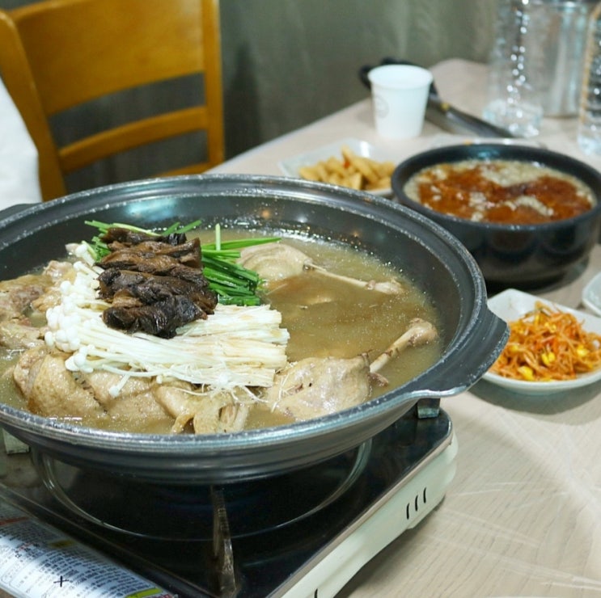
Operator: What length does the fried side dish seen at 350,171 have (cm)?
Robot: Maybe 9 cm.
Operator: Estimate the white paper cup's real width, not how big it looks in the image. I need it in cm.
Robot: About 6 cm across.
Operator: Need to know how long the red spicy soup is before moving on. I need it in cm.
Robot: It's 18 cm long.
Operator: From this vantage point, how far off is the dark metal object on table (cm)?
Robot: The dark metal object on table sits about 138 cm away.
Operator: How far is it from the fried side dish seen at 350,171 over to the white paper cup seen at 399,99 (cm)?
Robot: Roughly 14 cm.
